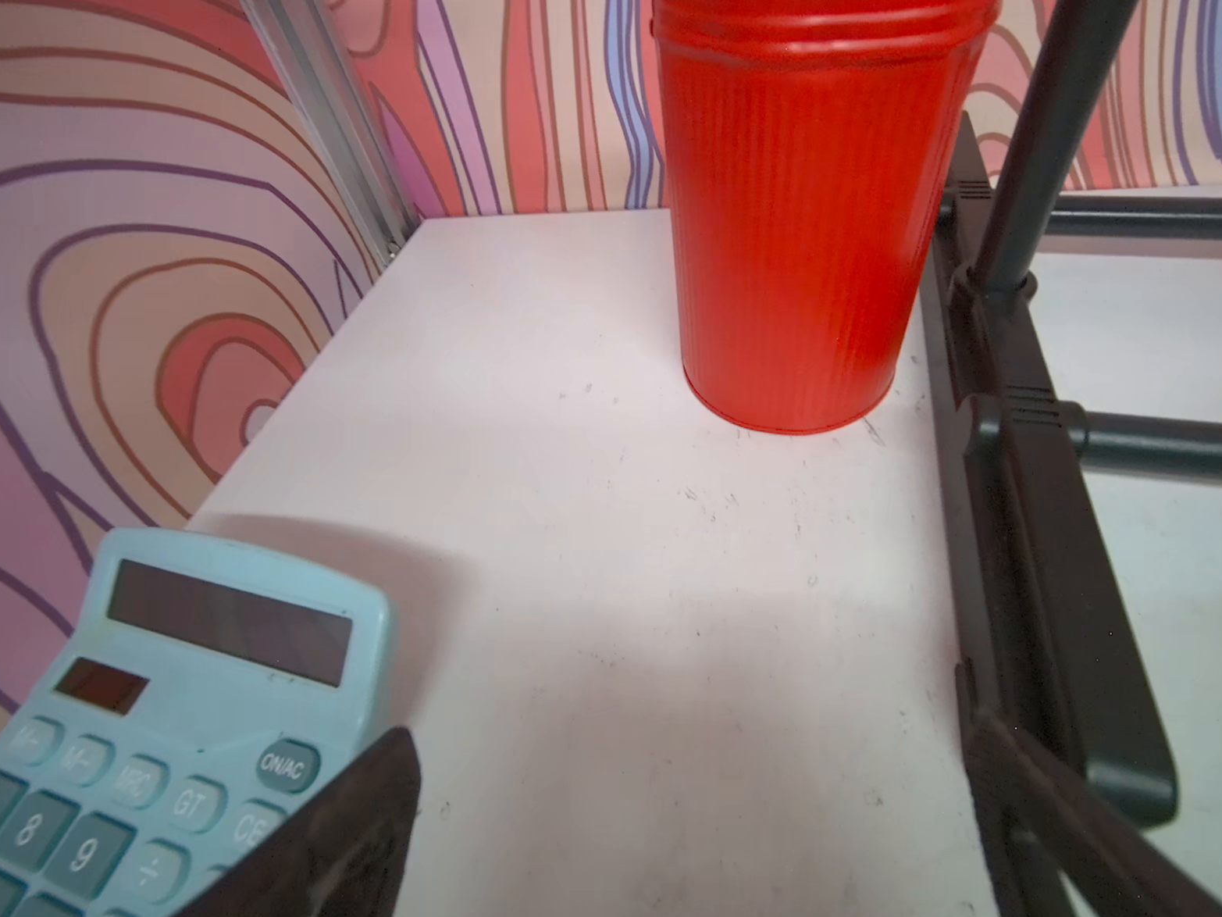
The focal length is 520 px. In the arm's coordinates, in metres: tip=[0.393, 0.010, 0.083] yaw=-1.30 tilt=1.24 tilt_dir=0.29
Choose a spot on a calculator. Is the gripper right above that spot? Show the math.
Calculator: pixel (208, 697)
Spot straight below the gripper: (688, 844)
Error right in the image ≈ -0.140 m
Error up in the image ≈ 0.031 m
Image right, in the arm's axes = (cos(yaw), sin(yaw)) = (cos(-1.30), sin(-1.30)) = (0.267, -0.964)
Image up, in the arm's axes = (-sin(yaw), cos(yaw)) = (0.964, 0.267)
Move = error right × image right + error up × image up = -0.140 × (0.267, -0.964) + 0.031 × (0.964, 0.267) = (-0.007, 0.143) m
Target = tip + move = (0.393, 0.010) + (-0.007, 0.143) = (0.386, 0.153) m
Distance to move = √((-0.007)² + 0.143²) = 0.143 m
Lined up (within 0.02 m)? 0.143 ≥ 0.02, so no
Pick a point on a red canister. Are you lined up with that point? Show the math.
Red canister: pixel (812, 92)
Spot straight below the gripper: (688, 844)
Error right in the image ≈ 0.043 m
Error up in the image ≈ 0.139 m
Image right, in the arm's axes = (cos(yaw), sin(yaw)) = (cos(-1.30), sin(-1.30)) = (0.267, -0.964)
Image up, in the arm's axes = (-sin(yaw), cos(yaw)) = (0.964, 0.267)
Move = error right × image right + error up × image up = 0.043 × (0.267, -0.964) + 0.139 × (0.964, 0.267) = (0.145, -0.004) m
Target = tip + move = (0.393, 0.010) + (0.145, -0.004) = (0.538, 0.006) m
Distance to move = √(0.145² + (-0.004)²) = 0.145 m
Lined up (within 0.02 m)? 0.145 ≥ 0.02, so no
